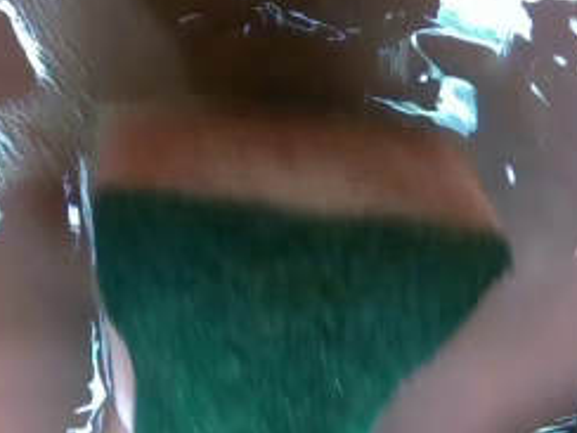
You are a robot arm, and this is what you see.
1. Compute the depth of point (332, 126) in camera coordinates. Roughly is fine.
around 10 cm
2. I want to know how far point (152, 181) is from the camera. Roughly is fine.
around 9 cm
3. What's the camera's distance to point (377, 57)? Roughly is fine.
around 11 cm
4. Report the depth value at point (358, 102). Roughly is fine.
around 11 cm
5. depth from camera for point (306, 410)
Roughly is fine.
around 10 cm
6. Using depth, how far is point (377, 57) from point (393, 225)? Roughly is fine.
around 3 cm
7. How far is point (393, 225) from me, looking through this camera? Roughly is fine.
around 9 cm
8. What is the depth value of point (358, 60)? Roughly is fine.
around 11 cm
